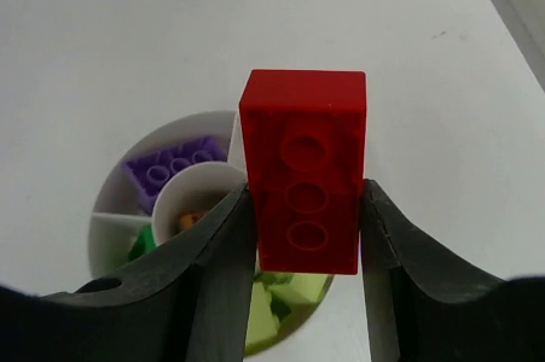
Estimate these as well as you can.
(1) The red lego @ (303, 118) — depth?
Solution: about 120 millimetres
